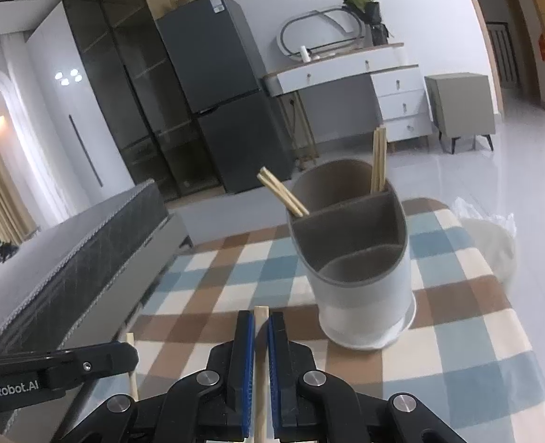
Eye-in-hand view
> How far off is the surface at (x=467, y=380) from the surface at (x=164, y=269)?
126.6 cm
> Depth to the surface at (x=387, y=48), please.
147.5 cm
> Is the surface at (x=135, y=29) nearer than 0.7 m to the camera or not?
No
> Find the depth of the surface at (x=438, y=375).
22.1 cm
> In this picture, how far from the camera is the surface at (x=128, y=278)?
95.4 cm
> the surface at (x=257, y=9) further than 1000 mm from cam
Yes
